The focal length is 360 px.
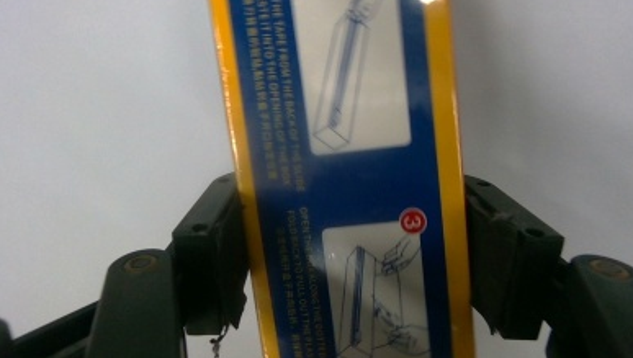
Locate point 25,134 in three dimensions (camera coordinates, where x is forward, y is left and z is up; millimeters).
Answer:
(145, 120, 18)

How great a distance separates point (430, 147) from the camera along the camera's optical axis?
0.08 meters

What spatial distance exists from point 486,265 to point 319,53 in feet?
0.20

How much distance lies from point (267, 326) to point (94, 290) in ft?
0.36

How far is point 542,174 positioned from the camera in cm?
13.2

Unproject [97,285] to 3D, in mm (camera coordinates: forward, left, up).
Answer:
(152, 95, -46)

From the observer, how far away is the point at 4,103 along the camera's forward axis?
143 mm

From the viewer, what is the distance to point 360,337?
0.08m

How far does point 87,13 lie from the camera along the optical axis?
0.14 metres

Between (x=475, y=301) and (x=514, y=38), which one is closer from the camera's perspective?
(x=475, y=301)

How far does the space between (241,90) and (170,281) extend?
42mm

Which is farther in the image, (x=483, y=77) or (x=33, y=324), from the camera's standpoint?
(x=33, y=324)

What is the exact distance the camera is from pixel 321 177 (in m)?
0.08

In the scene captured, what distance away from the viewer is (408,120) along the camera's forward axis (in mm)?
78

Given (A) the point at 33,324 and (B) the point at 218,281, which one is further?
(A) the point at 33,324

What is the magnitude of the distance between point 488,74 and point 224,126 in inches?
3.91

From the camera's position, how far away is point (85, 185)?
5.74 inches

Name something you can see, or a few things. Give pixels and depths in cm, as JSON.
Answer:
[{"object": "box", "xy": [352, 92], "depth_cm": 7.8}]
